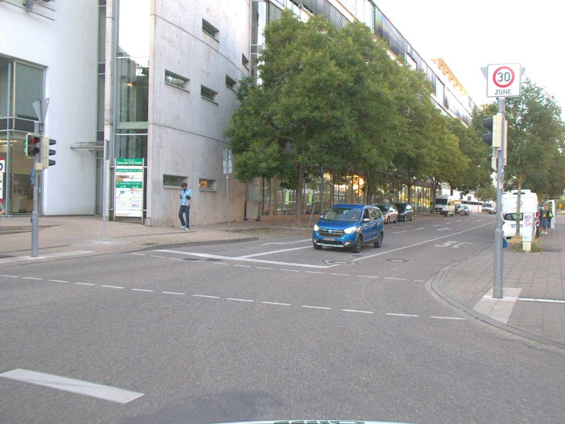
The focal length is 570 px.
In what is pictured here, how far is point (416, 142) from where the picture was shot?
38.9 meters

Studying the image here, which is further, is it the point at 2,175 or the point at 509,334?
the point at 2,175

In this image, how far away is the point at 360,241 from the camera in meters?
20.7

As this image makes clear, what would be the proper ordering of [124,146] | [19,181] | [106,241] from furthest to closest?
[19,181]
[124,146]
[106,241]

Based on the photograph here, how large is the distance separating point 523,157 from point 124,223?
58.0ft

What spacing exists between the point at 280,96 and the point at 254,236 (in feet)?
22.2

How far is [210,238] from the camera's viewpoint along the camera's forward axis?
23.1 metres

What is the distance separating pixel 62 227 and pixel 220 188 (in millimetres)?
10043

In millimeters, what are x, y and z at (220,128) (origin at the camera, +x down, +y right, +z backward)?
(-4159, -3261, -29855)

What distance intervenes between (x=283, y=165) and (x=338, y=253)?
9569mm

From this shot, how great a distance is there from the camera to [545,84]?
25.2m

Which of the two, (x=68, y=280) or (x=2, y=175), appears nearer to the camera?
(x=68, y=280)

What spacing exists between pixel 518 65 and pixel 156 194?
55.6 feet

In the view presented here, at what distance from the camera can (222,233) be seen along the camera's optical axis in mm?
25353

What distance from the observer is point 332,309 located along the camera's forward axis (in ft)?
30.5

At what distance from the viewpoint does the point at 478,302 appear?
1014 centimetres

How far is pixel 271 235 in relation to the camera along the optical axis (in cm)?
2752

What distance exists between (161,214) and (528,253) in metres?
14.9

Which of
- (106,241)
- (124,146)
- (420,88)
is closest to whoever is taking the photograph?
(106,241)

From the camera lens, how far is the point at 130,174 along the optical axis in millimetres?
24434

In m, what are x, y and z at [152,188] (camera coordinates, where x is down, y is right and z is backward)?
(-0.93, -5.46, -24.03)

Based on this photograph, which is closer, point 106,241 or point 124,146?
point 106,241

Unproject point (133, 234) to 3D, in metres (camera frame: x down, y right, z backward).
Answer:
(0.81, -5.55, -21.32)
